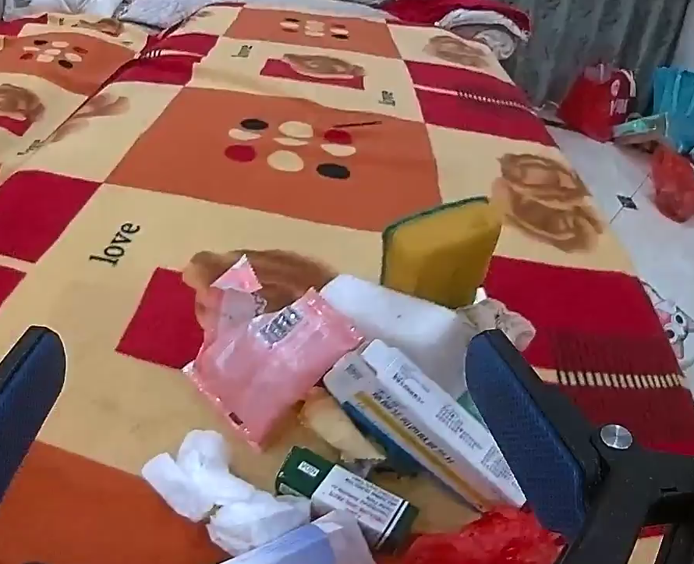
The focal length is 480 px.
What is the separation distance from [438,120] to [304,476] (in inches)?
20.83

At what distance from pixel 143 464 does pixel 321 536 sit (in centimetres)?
11.2

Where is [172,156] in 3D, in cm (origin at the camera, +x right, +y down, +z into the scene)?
(-18.2, -13.0, 46.9)

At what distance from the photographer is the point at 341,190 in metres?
0.47

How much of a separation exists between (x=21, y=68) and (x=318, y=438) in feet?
3.13

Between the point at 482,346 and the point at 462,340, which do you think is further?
the point at 462,340

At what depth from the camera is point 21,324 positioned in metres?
0.29

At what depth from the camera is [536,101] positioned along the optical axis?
7.041 ft

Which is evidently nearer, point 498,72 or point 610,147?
point 498,72

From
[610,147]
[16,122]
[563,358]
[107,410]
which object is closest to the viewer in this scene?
[107,410]

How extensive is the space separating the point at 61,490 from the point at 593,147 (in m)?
2.25

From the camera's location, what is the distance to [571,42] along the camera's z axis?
6.386 feet

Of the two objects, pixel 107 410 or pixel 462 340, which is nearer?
pixel 462 340

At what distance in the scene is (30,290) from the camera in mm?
312

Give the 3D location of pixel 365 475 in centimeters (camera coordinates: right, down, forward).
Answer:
(1.4, 11.2, 26.2)

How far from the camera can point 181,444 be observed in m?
0.24

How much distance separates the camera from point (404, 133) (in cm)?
58.7

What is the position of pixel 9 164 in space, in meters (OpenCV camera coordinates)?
(-0.530, -0.172, 0.608)

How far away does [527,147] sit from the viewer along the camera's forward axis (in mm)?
621

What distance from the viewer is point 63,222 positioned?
14.60 inches

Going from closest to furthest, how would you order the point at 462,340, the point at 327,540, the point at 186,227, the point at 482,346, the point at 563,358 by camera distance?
1. the point at 482,346
2. the point at 327,540
3. the point at 462,340
4. the point at 563,358
5. the point at 186,227

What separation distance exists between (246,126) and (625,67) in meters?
2.32

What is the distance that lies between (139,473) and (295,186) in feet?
1.02
